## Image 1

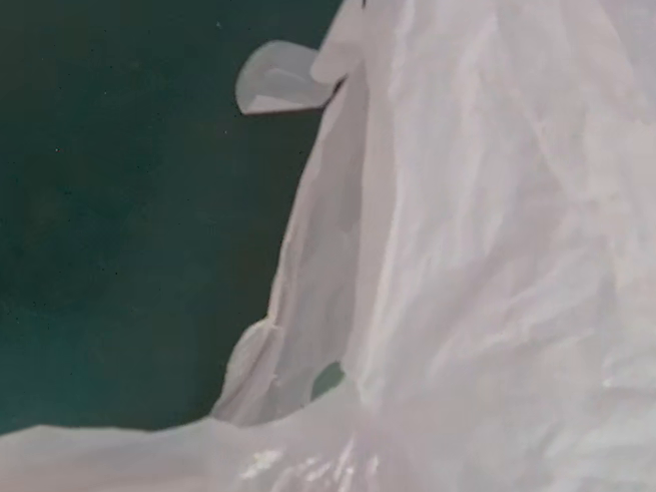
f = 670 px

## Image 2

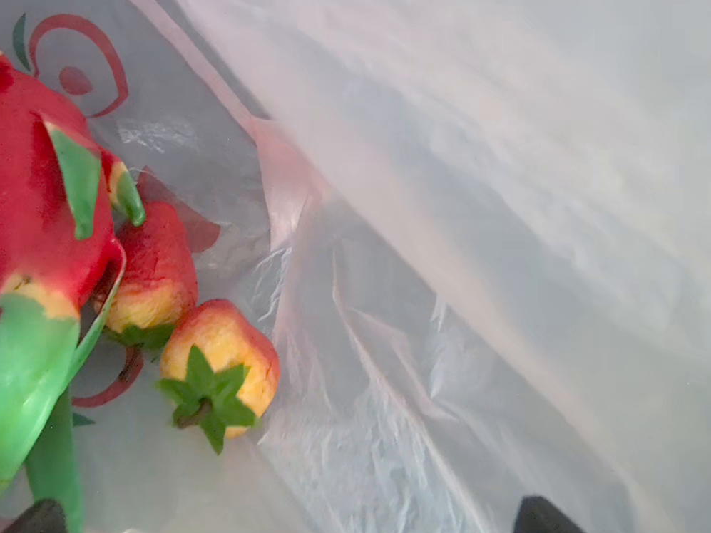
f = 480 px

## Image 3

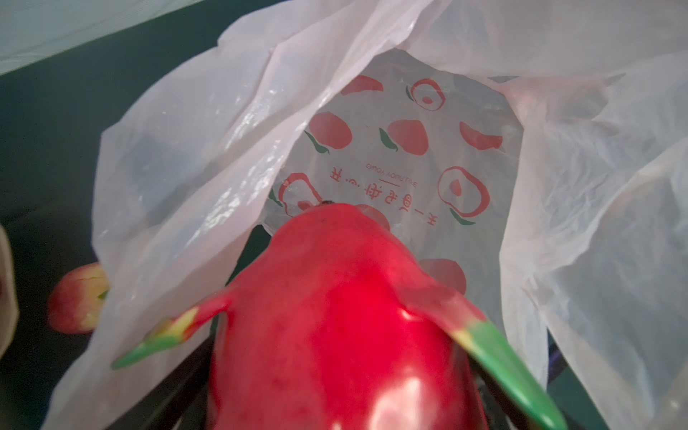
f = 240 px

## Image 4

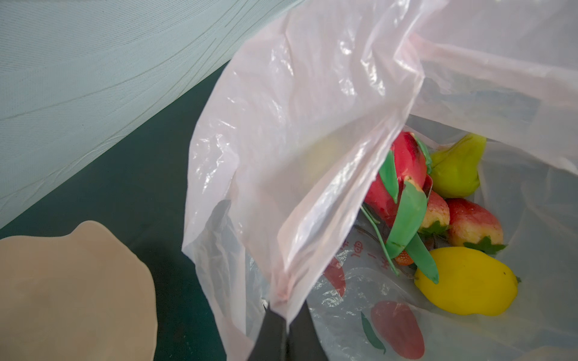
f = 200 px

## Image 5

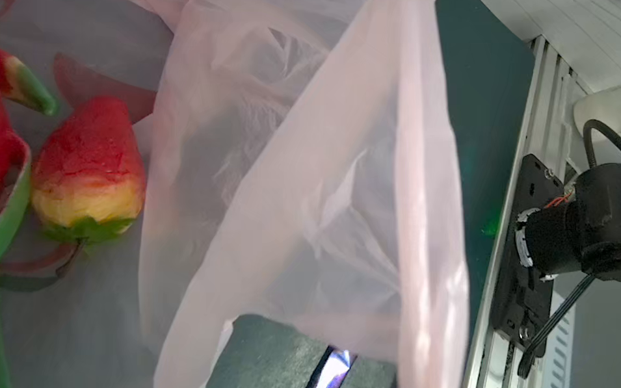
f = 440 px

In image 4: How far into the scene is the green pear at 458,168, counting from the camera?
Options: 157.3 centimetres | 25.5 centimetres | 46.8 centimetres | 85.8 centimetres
25.5 centimetres

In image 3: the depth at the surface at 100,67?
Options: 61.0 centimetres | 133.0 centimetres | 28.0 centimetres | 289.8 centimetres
28.0 centimetres

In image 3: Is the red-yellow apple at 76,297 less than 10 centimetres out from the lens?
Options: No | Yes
No

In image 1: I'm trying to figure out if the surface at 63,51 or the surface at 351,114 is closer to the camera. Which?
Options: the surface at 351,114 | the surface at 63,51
the surface at 63,51

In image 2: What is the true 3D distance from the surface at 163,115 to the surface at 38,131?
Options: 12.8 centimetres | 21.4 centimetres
12.8 centimetres

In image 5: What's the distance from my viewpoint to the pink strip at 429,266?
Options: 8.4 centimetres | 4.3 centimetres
8.4 centimetres

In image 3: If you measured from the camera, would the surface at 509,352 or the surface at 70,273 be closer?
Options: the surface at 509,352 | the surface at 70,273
the surface at 509,352

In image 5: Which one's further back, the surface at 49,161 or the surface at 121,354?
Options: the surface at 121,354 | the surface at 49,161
the surface at 121,354

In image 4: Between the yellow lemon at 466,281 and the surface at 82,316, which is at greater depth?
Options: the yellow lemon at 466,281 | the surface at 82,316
the surface at 82,316

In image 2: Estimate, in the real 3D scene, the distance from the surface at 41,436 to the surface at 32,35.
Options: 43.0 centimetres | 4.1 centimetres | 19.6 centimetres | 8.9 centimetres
19.6 centimetres

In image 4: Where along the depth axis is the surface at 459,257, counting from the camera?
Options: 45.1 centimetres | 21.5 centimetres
21.5 centimetres

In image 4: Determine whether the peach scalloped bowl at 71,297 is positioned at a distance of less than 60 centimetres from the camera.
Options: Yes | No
Yes

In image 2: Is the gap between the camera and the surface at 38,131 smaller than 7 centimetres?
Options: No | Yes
No

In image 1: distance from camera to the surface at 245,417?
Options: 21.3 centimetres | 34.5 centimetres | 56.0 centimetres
21.3 centimetres

